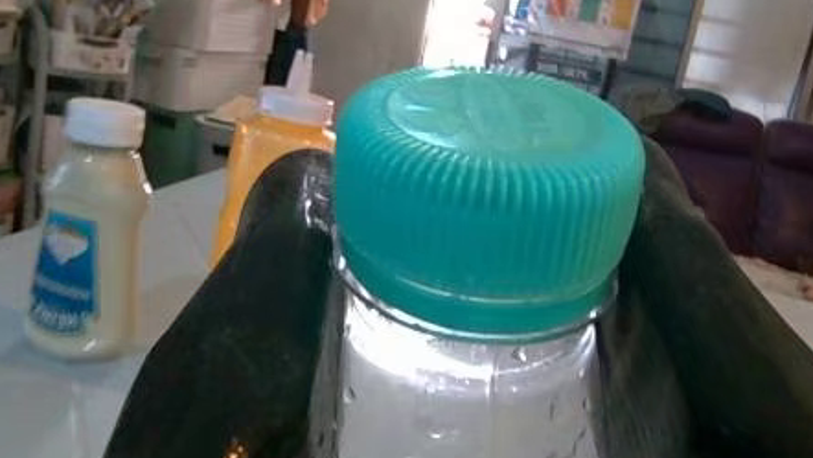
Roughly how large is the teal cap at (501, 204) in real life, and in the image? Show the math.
True span ≈ 2.8 cm
Edges: (335, 195), (634, 212)
Span in pixels = √((634 - 335)² + (212 - 195)²) = 299 px
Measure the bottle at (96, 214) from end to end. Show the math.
True span ≈ 13.3 cm
Edges: (76, 357), (112, 102)
Span in pixels = √((112 - 76)² + (357 - 102)²) = 258 px
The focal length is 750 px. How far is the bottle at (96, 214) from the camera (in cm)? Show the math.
Distance from the camera = focal length × true span / span in pixels = 750 × 13.3 / 258 = 38.7 cm
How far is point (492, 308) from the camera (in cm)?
6.6
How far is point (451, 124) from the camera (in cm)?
7.0
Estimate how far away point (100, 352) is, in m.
0.394
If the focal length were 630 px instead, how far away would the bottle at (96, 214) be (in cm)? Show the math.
Distance from the camera = focal length × true span / span in pixels = 630 × 13.3 / 258 = 32.5 cm
